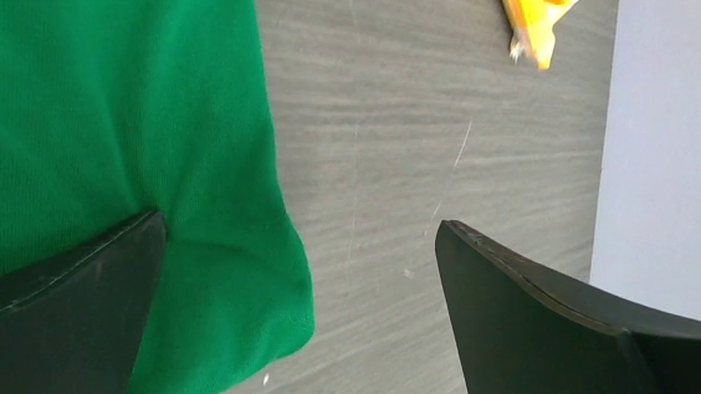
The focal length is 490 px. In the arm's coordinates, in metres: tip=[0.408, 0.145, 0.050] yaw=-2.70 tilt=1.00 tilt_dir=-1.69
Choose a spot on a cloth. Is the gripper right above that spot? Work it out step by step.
Cloth: at (86, 92)
Spot straight below the gripper: (251, 220)
Gap right in the image ≈ -0.053 m
Gap up in the image ≈ 0.040 m
Image right, in the arm's axes = (cos(yaw), sin(yaw)) = (cos(-2.70), sin(-2.70)) = (-0.904, -0.427)
Image up, in the arm's axes = (-sin(yaw), cos(yaw)) = (0.427, -0.904)
Move = gap right × image right + gap up × image up = -0.053 × (-0.904, -0.427) + 0.040 × (0.427, -0.904) = (0.065, -0.014) m
New position = tip + move = (0.408, 0.145) + (0.065, -0.014) = (0.473, 0.131) m
Length of the move = √(0.065² + (-0.014)²) = 0.066 m
Lined up (within 0.02 m)? 0.066 ≥ 0.02, so no
